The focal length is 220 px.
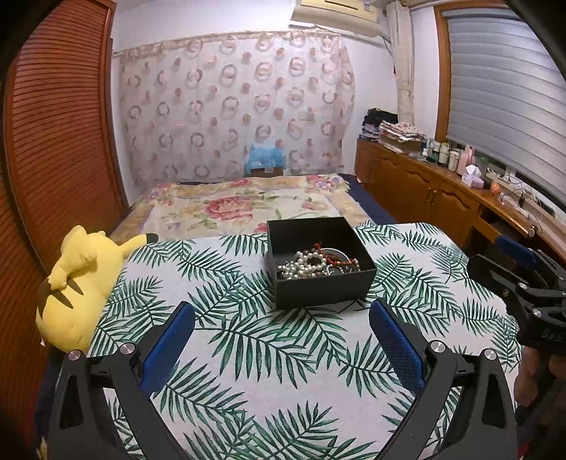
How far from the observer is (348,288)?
0.857 ft

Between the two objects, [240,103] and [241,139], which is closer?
[240,103]

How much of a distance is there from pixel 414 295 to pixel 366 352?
128mm

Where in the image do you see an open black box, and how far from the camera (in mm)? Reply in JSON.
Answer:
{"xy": [318, 287], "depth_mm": 250}

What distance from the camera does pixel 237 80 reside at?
1.545 m

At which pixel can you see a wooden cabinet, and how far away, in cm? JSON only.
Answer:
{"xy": [442, 198], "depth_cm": 112.4}

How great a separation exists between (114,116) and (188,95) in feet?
2.676

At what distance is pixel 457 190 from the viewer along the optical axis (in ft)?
3.259

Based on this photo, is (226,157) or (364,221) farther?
(226,157)

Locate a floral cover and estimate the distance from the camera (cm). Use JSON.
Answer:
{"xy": [243, 209], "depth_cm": 111.5}

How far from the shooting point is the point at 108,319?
0.741 feet

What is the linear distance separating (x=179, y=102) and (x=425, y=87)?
228.4 centimetres

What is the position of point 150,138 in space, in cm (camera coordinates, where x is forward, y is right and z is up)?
(163.9, -126.6, 98.4)

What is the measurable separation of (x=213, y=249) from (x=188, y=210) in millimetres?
863

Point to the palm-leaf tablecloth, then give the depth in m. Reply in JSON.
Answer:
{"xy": [247, 354], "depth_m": 0.218}

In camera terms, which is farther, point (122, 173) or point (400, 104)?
point (122, 173)

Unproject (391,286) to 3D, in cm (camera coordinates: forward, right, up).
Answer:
(29.9, 16.6, -7.0)

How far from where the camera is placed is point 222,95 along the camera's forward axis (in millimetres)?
1596

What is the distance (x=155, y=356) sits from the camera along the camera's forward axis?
0.211 ft

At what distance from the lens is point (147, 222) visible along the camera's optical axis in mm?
919

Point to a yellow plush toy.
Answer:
[75,283]

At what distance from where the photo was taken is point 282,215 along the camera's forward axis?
1065 millimetres
